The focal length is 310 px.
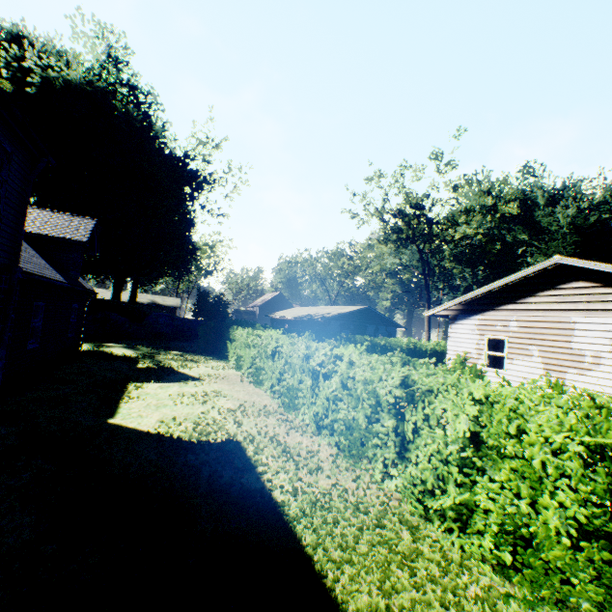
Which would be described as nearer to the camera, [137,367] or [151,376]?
[151,376]

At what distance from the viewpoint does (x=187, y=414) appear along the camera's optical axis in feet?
28.6

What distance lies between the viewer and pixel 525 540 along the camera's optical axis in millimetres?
4532

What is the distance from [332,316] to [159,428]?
28331 mm

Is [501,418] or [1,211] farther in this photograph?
[1,211]

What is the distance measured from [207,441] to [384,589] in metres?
4.71

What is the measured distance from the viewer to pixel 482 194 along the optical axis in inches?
1364

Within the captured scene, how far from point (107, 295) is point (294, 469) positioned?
226 ft

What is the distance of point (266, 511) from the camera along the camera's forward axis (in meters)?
4.70

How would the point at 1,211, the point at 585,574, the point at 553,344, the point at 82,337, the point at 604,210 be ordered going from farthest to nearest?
the point at 604,210 > the point at 82,337 > the point at 553,344 > the point at 1,211 > the point at 585,574

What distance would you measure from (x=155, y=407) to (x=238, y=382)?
495 centimetres

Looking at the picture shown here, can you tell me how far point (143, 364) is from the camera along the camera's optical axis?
15.7m

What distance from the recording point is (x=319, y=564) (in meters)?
3.74

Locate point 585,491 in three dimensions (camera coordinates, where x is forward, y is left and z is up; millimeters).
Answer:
(3240, -2933, -1954)

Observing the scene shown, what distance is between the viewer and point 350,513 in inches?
190

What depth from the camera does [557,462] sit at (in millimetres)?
3486

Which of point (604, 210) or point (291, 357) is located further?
point (604, 210)

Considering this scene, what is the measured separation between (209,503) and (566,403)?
507 centimetres

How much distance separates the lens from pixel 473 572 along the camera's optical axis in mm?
3886

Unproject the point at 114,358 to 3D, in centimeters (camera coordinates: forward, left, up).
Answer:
(1573, 976, -268)

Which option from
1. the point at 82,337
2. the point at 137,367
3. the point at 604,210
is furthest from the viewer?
the point at 604,210

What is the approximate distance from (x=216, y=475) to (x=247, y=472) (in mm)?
622

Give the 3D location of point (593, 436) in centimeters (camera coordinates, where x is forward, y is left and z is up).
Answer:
(381, -354, -162)
